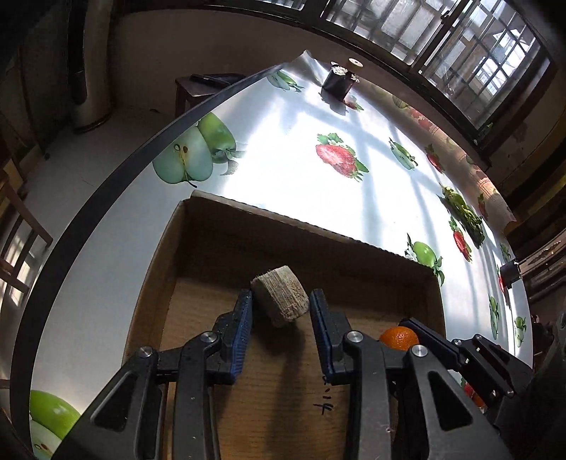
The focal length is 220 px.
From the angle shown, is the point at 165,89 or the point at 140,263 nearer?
the point at 140,263

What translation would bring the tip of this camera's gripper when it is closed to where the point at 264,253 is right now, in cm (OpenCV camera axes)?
(-1.1, -2.5, 1.4)

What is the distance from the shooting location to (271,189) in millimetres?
187

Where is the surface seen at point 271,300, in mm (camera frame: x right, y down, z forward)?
(-6, 33, 113)

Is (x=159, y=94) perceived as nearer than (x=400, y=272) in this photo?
No

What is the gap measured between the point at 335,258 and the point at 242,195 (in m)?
0.09

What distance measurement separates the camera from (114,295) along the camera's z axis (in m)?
0.09

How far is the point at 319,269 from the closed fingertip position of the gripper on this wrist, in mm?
39

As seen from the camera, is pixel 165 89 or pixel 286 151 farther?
pixel 165 89

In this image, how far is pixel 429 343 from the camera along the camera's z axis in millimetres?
109

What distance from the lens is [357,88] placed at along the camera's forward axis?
41.5cm

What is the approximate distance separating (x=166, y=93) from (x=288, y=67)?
1245 millimetres

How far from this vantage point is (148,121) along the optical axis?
1.16 metres

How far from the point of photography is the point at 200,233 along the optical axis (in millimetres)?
131

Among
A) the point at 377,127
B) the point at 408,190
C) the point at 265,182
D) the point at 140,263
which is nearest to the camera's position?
the point at 140,263

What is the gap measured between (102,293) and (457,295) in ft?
1.19

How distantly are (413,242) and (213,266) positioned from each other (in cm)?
22.0

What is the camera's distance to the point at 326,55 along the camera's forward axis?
0.76 m

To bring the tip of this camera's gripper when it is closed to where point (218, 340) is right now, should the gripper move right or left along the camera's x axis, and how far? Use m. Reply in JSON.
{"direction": "left", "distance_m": 0.024}

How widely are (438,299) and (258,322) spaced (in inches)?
5.85

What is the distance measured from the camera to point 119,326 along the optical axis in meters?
0.09

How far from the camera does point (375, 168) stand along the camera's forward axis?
0.27 m

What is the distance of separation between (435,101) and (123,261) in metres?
1.42

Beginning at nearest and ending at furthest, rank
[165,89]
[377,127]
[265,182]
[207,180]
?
[207,180] < [265,182] < [377,127] < [165,89]

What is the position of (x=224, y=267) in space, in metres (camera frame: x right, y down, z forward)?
(-0.036, 0.018, 0.133)

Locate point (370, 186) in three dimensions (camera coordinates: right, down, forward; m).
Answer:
(0.107, -0.063, 0.244)

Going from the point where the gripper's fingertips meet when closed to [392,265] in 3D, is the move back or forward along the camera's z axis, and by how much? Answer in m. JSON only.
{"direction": "forward", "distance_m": 0.020}
